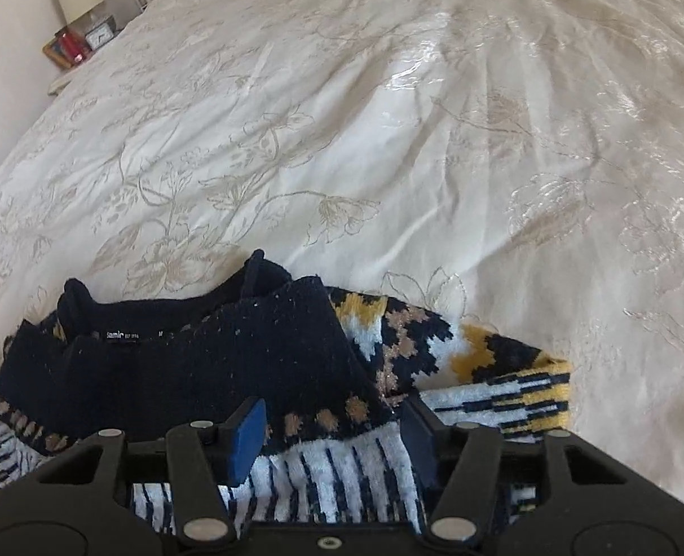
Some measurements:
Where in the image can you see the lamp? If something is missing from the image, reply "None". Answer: (79,1)
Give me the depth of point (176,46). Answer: 628 millimetres
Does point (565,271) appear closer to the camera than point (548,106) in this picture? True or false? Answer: true
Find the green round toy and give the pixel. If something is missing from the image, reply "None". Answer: None
